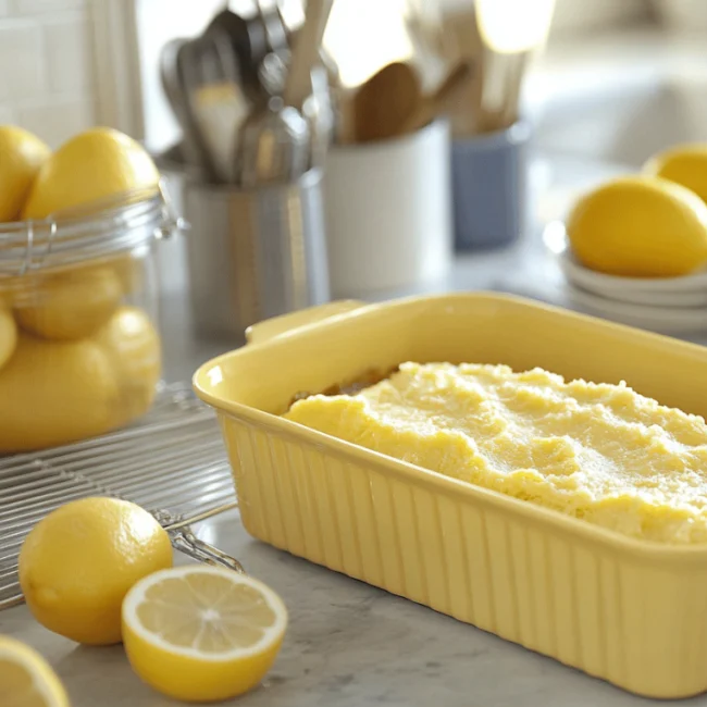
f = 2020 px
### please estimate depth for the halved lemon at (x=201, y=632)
32.4 in

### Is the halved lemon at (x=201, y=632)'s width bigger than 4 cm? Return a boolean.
true

